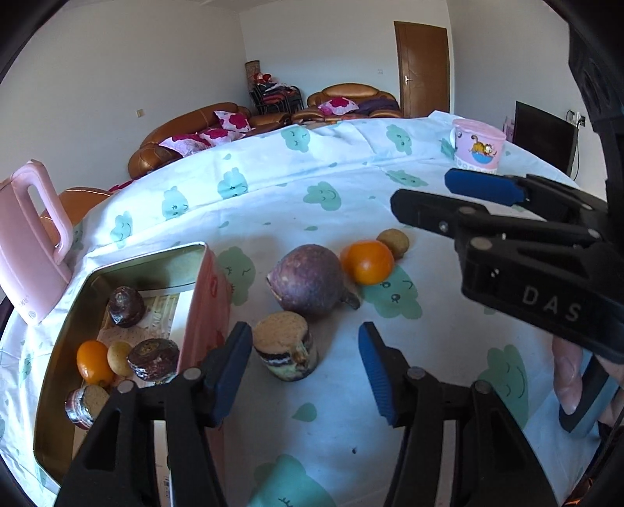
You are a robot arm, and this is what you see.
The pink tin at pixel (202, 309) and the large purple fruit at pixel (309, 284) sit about 7 centimeters from each other.
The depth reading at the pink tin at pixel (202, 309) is 13 centimeters.
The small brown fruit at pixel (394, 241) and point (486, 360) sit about 12 centimeters from each other.
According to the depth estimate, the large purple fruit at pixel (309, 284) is 14 centimeters from the camera.
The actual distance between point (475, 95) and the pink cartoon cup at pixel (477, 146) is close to 349 centimeters.
